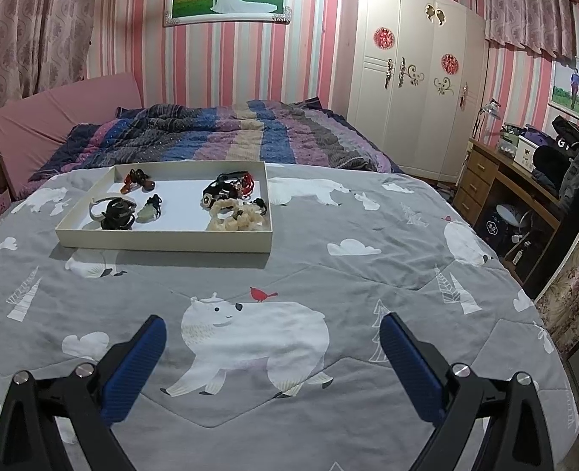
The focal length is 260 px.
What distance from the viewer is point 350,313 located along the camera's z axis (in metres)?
0.275

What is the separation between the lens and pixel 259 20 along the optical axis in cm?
202.1

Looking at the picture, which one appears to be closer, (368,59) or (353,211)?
(353,211)

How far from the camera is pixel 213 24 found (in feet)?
6.561

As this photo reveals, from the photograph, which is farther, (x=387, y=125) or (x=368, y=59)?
(x=387, y=125)

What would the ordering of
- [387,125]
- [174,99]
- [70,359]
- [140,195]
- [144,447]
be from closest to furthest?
[144,447] → [70,359] → [140,195] → [387,125] → [174,99]

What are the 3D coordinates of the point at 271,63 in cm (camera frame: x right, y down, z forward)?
(-15.7, -182.9, 236.3)

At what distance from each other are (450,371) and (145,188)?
0.515 m

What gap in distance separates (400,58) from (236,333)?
2.605m

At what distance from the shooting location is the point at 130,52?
2.000 metres

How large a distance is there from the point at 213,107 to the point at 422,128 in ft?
7.394

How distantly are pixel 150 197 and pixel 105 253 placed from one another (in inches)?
6.23

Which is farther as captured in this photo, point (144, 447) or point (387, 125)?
point (387, 125)

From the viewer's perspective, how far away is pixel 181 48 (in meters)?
2.118

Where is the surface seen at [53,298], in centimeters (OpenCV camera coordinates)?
(-29.1, 7.8, 22.0)

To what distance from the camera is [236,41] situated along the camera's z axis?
2168mm

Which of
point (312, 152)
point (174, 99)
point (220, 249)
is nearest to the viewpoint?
point (220, 249)

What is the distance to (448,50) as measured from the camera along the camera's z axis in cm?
175.6

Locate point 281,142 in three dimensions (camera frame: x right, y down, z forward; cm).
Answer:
(-4.2, -52.1, 140.3)

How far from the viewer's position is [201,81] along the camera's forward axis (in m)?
2.395

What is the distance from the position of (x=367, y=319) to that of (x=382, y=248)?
13.7cm

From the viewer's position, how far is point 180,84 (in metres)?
2.374

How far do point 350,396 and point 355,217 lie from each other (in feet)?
0.976
